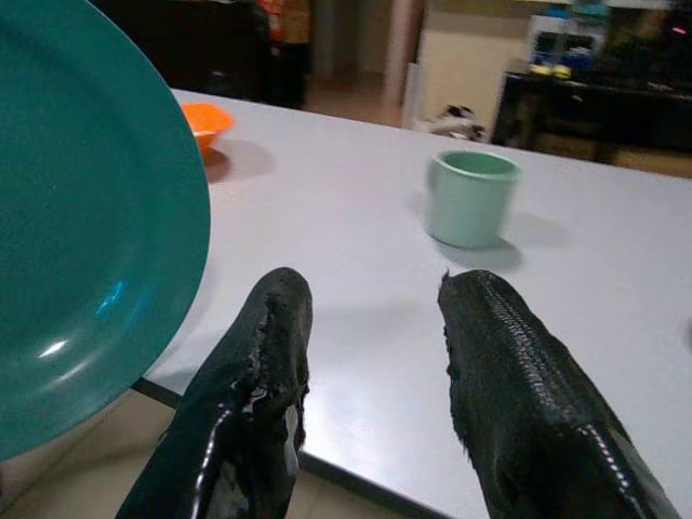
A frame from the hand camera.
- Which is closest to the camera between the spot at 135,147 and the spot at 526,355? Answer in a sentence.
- Between the spot at 135,147 and the spot at 526,355, the one more in the foreground is the spot at 526,355.
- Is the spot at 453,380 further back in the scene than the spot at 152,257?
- No
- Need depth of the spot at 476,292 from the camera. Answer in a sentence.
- From the lens, the spot at 476,292 is about 8.6 cm away.
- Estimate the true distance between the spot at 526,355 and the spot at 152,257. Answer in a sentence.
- From the spot at 526,355 to the spot at 152,257 it is 20.9 cm.
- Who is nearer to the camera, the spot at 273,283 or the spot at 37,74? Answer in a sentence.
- Of the spot at 273,283 and the spot at 37,74, the lower depth value goes to the spot at 273,283.
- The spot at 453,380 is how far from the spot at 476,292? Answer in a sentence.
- The actual distance between the spot at 476,292 and the spot at 453,380 is close to 1.9 cm.
